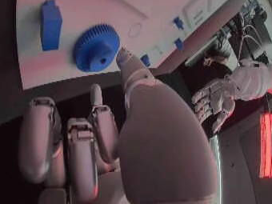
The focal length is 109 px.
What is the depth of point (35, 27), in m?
0.06
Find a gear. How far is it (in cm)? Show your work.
Pixel: (97, 48)
Opposite edges: (77, 67), (114, 30)
Apparent span = √((114 − 77)² + (67 − 30)²) = 52 px
Real span ≈ 5.7 cm
Distance = focal length × real span ÷ apparent span = 109 × 5.7 ÷ 52 = 11.9 cm
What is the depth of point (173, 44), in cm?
28.8
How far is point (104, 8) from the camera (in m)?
0.09
